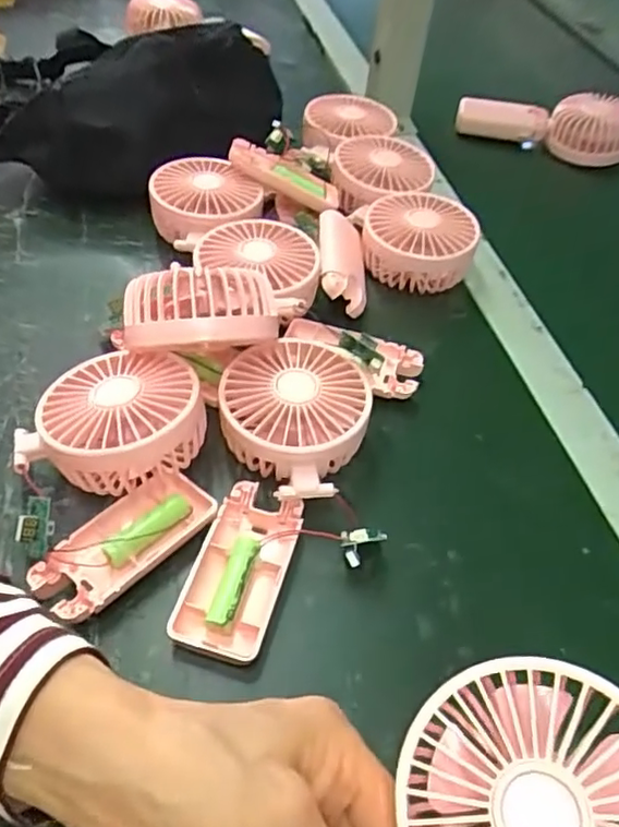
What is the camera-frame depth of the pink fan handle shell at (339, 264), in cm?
49.5
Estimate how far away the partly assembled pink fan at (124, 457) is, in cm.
35.0
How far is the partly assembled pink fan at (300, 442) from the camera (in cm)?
36.1
